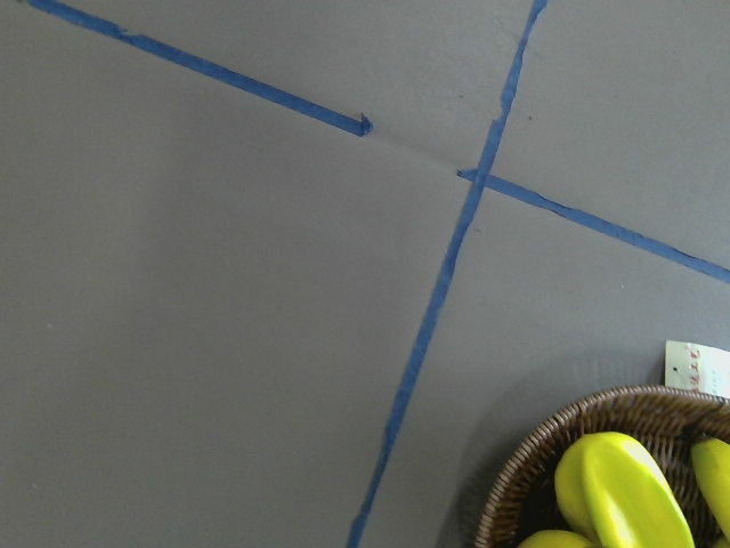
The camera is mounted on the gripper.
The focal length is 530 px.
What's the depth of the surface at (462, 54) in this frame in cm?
Around 38.9 cm.

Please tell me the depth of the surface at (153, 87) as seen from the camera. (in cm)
Around 35.6 cm.

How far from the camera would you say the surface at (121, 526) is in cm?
Around 33.1 cm.

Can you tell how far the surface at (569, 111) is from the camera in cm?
Around 39.7 cm.

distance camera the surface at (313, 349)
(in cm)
Around 35.7 cm.

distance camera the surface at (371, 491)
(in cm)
Around 35.4 cm.

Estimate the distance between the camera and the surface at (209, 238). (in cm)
Around 35.3 cm.

